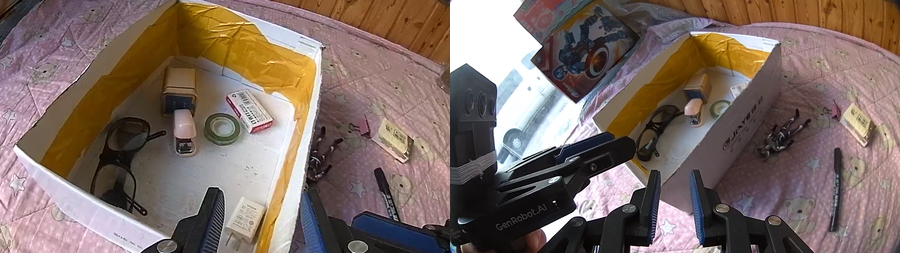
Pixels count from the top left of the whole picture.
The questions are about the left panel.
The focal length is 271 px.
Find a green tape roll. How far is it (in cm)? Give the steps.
Pixel: (222, 128)
Edge pixels: (204, 129), (241, 129)
Size in the image = 241 - 204 = 37 px
Physical size: about 5.0 cm
Depth = focal length * physical size / size in the image = 271 * 5.0 / 37 = 36.6 cm
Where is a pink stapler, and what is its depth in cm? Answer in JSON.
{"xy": [185, 130], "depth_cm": 30.4}
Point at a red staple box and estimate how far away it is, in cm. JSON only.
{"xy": [249, 110], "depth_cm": 38.5}
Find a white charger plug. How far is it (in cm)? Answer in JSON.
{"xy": [245, 218], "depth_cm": 27.4}
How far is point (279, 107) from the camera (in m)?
0.43
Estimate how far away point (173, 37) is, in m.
0.40
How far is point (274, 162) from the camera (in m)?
0.36
